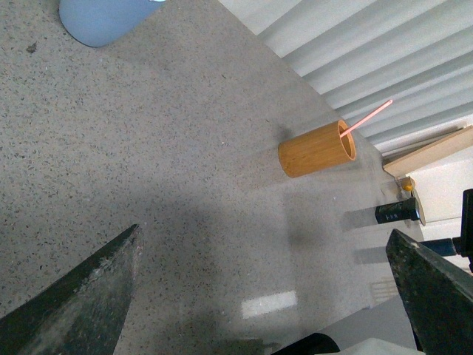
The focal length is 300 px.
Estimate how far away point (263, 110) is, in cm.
59.5
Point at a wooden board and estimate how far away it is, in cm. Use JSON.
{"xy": [459, 140], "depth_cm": 121.4}
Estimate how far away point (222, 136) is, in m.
0.459
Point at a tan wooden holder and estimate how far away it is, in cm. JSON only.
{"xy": [319, 149], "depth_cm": 53.2}
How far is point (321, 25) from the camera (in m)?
0.657
